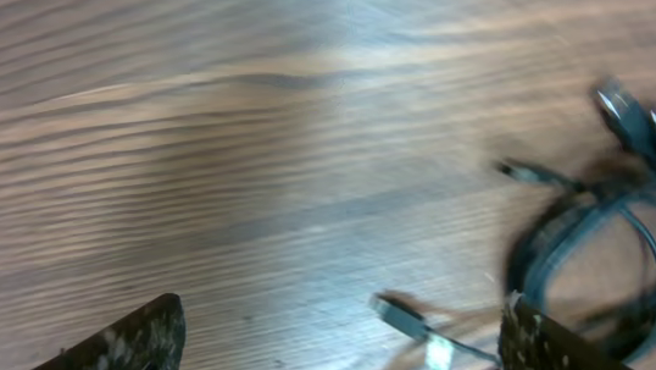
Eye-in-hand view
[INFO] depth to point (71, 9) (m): 0.17
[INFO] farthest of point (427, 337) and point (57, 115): point (427, 337)
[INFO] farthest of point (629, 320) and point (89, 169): point (629, 320)
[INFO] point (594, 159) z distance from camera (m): 0.20
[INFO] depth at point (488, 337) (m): 0.22
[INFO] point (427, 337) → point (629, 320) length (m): 0.13
